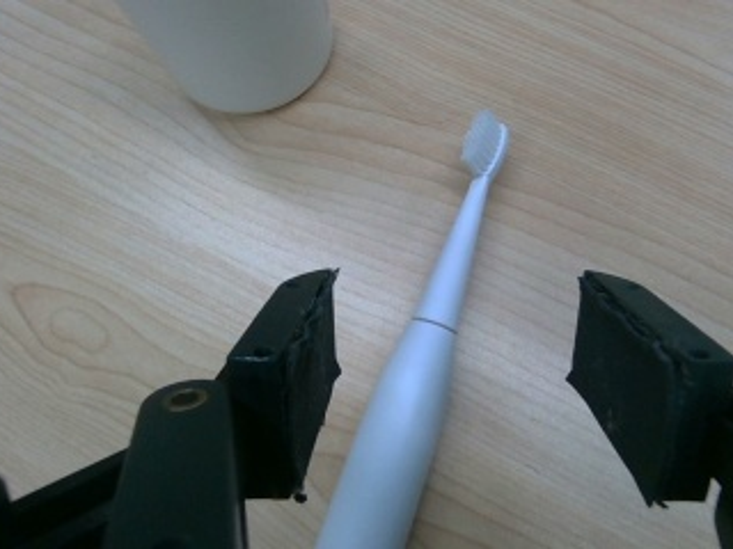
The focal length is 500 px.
Input: depth from camera for the toothbrush at (x=434, y=319)
In cm, please. Roughly is fine.
Output: 16 cm
Input: Does the gap between the lens and the spot at (x=688, y=28) exceed 40 cm? True or false?
Output: False
Input: Estimate depth: the cup at (x=239, y=53). In cm, please. Roughly is fine.
Output: 17 cm
Input: distance camera the spot at (x=569, y=120)
In cm, please. Roughly is fine.
Output: 19 cm
Input: Of the two, the spot at (x=500, y=467) and the spot at (x=505, y=101), which is closest to the camera?
Output: The spot at (x=500, y=467)
Input: Which has the larger depth value, the spot at (x=81, y=46) or the spot at (x=225, y=309)?
Output: The spot at (x=81, y=46)
